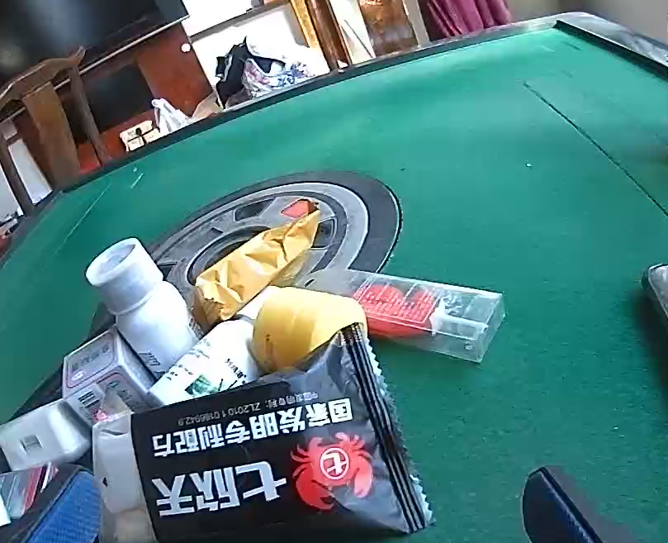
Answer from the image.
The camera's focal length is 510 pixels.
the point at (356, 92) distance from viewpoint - 59.4 centimeters
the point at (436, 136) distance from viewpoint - 40.7 centimeters
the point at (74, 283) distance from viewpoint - 42.8 centimeters
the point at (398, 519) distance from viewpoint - 15.7 centimeters
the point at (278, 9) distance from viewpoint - 206.3 centimeters
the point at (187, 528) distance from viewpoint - 15.5 centimeters
